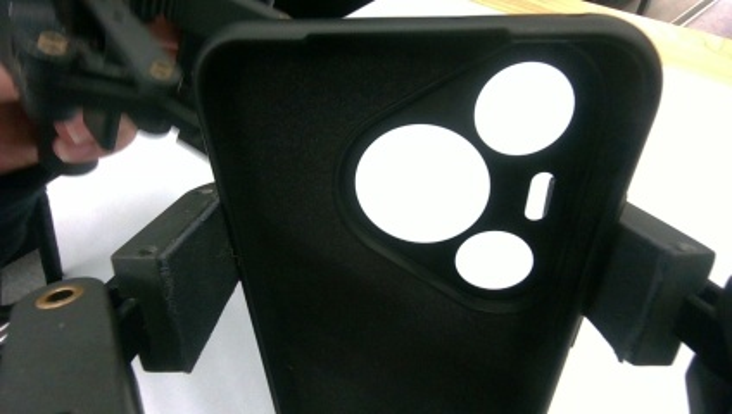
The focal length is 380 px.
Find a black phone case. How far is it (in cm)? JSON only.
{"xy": [387, 338], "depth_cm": 9.0}
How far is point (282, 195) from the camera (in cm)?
7.8
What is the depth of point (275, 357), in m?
0.096
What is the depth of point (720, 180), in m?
0.247
